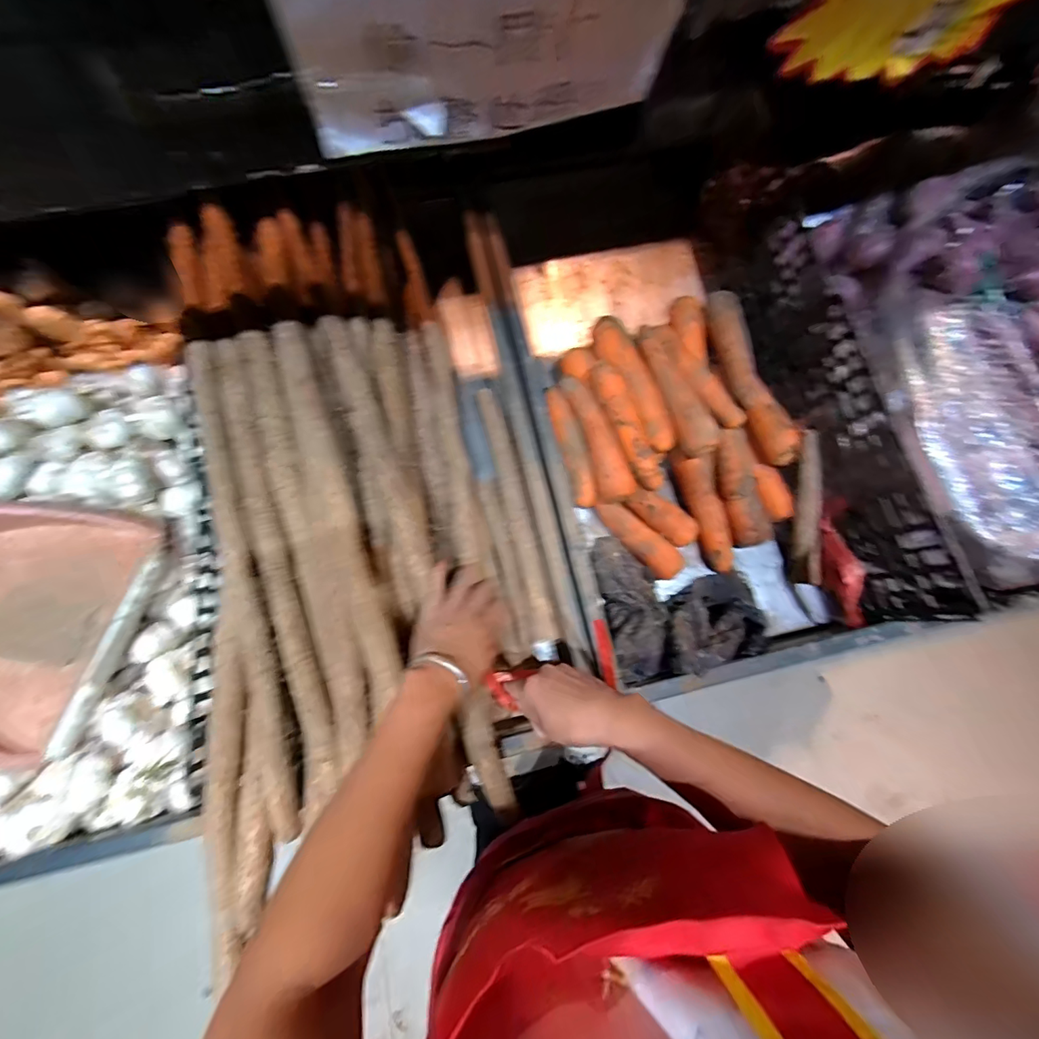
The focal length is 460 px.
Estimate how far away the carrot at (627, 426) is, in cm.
58.6
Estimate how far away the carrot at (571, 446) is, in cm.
59.7
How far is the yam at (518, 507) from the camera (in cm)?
59.5
